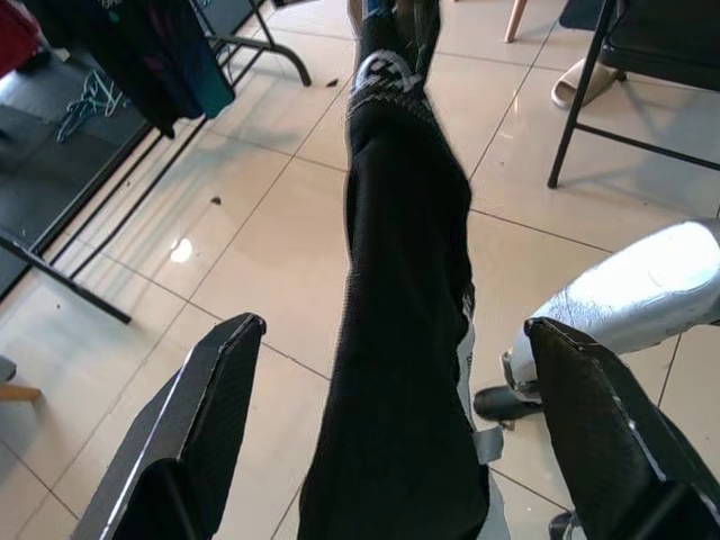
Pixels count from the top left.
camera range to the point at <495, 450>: 22.4 centimeters.
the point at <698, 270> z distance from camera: 31.6 centimeters.
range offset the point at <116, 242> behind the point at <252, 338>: 123.0 centimeters.
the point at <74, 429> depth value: 107.3 centimeters.
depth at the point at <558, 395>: 9.6 centimeters.
